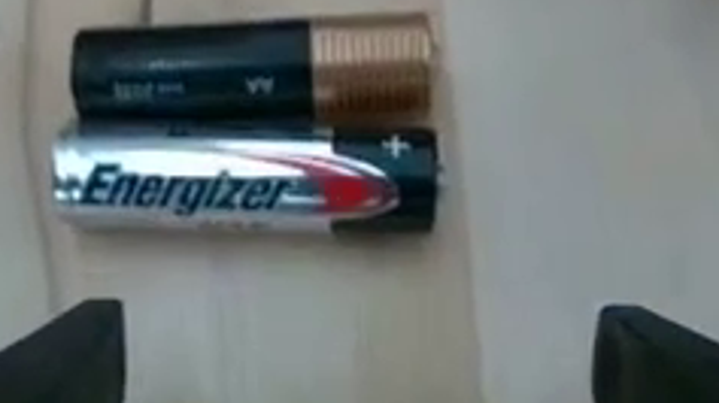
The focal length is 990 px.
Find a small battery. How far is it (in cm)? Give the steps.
Location: (147, 177)
Endpoints: (52, 175), (437, 182)
Span in pixels = sqrt((437 - 52)^2 + (182 - 175)^2) = 385 px
Actual span ≈ 4.9 cm
Distance from the camera = focal length * actual span / span in pixels = 990 * 4.9 / 385 = 12.6 cm
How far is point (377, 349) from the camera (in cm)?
12.7
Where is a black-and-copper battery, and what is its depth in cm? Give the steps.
Location: (335, 71)
Endpoints: (71, 83), (431, 65)
Span in pixels = sqrt((431 - 71)^2 + (83 - 65)^2) = 360 px
Actual span ≈ 4.8 cm
Distance from the camera = focal length * actual span / span in pixels = 990 * 4.8 / 360 = 13.2 cm
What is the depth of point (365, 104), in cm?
13.0
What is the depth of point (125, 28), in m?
0.133
